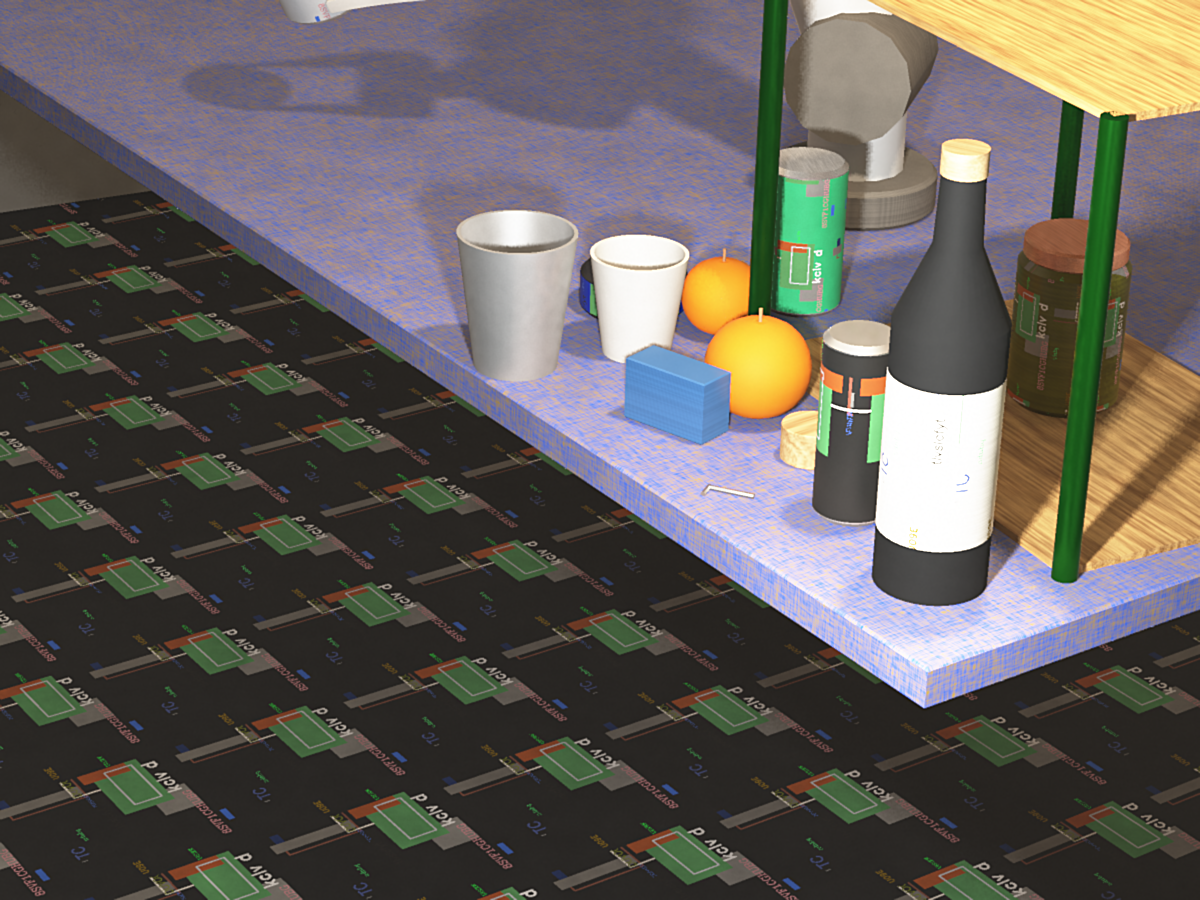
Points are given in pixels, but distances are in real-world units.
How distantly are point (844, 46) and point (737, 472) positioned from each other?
52.0 centimetres

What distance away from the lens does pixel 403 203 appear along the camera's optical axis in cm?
251.8

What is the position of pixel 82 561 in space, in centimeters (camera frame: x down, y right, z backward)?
(13.9, -64.6, -364.7)

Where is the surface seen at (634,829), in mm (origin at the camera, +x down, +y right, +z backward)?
(407, 37, -3135)

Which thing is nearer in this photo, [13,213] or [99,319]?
[99,319]

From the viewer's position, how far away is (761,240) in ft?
7.201

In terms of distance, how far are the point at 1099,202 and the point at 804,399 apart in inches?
16.32

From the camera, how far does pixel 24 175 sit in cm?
470.0

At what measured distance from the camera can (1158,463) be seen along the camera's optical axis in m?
2.081

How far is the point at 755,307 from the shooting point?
2219 millimetres

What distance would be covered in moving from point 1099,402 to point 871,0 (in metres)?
0.352

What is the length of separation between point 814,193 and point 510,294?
273 millimetres

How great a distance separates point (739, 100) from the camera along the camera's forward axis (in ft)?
9.145

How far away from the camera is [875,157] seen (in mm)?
2490

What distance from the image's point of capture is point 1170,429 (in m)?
2.133

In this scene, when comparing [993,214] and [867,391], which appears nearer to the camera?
[867,391]

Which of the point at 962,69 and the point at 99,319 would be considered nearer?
the point at 962,69
